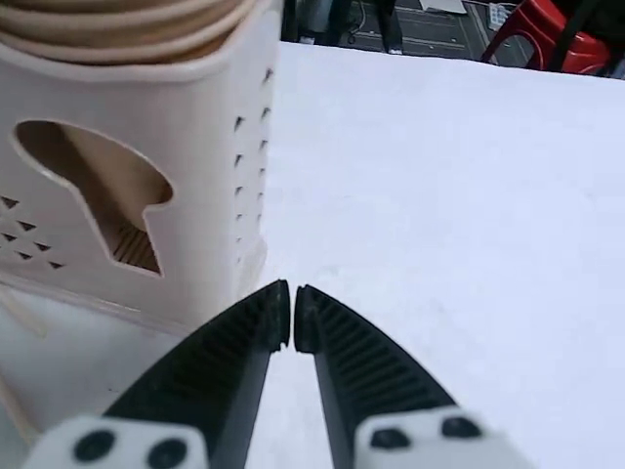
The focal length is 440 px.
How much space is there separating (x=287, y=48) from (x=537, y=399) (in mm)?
315

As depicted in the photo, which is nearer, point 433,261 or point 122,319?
point 122,319

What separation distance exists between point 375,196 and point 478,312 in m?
0.096

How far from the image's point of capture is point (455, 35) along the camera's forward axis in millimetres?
1694

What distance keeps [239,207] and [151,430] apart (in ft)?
0.335

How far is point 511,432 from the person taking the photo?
21.3cm

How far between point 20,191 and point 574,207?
31.7 centimetres

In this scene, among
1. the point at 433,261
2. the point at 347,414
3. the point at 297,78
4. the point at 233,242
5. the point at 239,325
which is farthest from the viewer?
the point at 297,78

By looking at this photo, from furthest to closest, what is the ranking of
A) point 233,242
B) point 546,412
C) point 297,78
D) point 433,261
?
point 297,78
point 433,261
point 546,412
point 233,242

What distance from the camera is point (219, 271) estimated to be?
178mm

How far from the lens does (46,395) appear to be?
0.651 feet

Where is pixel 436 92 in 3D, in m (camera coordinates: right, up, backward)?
(0.093, 0.117, -0.361)

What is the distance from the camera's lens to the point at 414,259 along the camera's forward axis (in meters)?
0.264

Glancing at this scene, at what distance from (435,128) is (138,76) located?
0.901ft

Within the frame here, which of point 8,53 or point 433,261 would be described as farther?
point 433,261

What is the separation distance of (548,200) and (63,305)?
0.303m

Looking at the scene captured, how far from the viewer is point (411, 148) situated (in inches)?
12.61

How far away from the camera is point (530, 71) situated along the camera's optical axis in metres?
0.394

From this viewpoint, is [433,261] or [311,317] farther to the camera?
[433,261]

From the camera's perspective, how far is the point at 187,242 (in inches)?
6.04

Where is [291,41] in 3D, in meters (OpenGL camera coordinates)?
(-0.041, 0.256, -0.585)

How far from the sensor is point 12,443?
0.185 meters

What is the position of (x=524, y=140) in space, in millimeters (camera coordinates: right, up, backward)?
(155, 73, -339)
